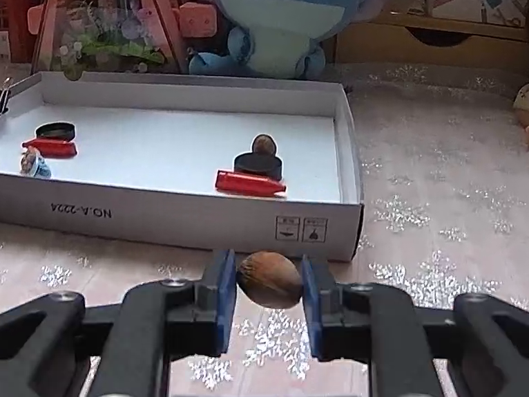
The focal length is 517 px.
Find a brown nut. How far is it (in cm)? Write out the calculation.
Position in the image: (271, 279)
Edge pixels: (269, 251), (269, 308)
Size in pixels = 308 - 251 = 57 px
Actual size ≈ 1.4 cm
Distance = focal length × actual size / size in pixels = 517 × 1.4 / 57 = 12.7 cm
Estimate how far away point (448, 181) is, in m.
0.367
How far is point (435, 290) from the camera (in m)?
0.250
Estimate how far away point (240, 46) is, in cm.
49.4
